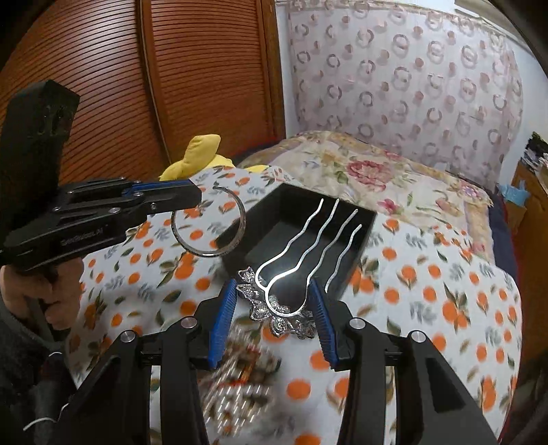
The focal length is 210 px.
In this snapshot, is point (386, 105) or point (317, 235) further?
point (386, 105)

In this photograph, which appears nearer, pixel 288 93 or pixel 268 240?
pixel 268 240

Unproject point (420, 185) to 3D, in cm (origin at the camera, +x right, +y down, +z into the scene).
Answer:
(74.6, -23.0, 86.2)

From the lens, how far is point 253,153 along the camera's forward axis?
109.0 cm

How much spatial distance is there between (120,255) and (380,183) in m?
1.007

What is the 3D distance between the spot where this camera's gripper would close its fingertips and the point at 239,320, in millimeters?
96

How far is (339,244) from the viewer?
0.846 ft

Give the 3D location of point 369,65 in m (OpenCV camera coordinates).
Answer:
(0.853, -1.457, 1.282)

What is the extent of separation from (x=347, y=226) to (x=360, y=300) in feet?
0.298

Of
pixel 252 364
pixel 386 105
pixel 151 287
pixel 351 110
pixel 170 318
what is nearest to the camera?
pixel 252 364

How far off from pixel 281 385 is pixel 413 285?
0.182m

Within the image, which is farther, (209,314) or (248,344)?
(248,344)

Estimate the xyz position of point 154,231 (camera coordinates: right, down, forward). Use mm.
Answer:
(-201, 0, 318)

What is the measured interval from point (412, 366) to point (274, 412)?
0.141m

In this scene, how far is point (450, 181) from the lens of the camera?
869mm

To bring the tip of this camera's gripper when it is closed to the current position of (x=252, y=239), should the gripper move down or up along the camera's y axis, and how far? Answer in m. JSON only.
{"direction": "up", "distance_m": 0.026}

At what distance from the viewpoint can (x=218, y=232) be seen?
0.982 ft

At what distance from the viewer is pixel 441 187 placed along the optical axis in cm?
84.6

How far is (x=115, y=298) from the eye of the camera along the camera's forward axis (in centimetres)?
22.1

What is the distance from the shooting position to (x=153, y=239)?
0.995 ft

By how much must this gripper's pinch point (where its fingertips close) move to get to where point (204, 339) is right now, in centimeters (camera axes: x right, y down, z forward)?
(-2.8, 0.6, -5.8)

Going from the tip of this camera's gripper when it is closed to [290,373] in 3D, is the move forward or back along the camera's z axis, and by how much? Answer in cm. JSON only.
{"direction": "forward", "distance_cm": 2.7}

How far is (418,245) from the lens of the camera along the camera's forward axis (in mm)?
244

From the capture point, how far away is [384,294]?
0.203 meters

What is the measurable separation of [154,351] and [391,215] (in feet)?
2.680

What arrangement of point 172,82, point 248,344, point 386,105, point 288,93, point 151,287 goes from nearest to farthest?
point 248,344
point 151,287
point 172,82
point 386,105
point 288,93

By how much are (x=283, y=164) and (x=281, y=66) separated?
150.8 centimetres
